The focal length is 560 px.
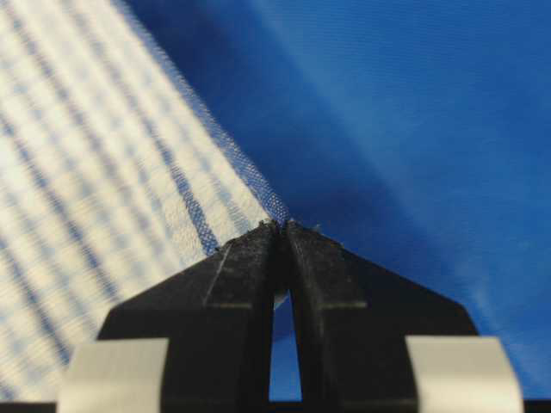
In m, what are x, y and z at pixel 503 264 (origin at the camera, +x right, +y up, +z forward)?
(0.082, -0.018, 0.197)

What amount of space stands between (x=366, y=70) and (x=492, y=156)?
0.058m

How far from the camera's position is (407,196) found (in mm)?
203

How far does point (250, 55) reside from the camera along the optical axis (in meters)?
0.220

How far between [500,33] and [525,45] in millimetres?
10

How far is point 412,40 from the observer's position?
0.716ft

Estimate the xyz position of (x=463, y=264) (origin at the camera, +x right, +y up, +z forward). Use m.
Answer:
(0.068, -0.018, 0.198)

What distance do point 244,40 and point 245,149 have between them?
0.046 metres

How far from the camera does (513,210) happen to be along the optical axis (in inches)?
7.94

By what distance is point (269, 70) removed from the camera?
0.219m

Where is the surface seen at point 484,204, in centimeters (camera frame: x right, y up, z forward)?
(7.7, 0.4, 20.2)

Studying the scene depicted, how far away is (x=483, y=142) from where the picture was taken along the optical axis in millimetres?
209

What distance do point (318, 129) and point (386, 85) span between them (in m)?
0.032

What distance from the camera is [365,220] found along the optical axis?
20.2 centimetres

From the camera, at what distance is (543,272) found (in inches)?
7.75

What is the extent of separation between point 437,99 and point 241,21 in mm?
83

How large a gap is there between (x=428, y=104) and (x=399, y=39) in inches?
1.14

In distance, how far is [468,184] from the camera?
0.204m
